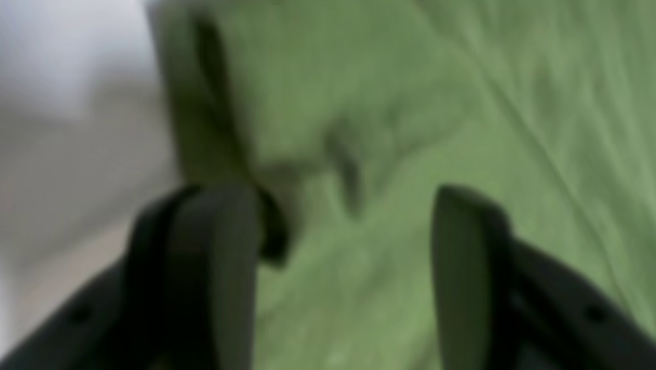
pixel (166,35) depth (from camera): 14.2 centimeters.
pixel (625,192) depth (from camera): 22.2 centimeters.
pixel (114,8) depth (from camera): 13.7 centimeters.
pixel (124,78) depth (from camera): 13.7 centimeters.
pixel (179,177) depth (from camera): 14.0 centimeters.
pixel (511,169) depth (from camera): 19.3 centimeters.
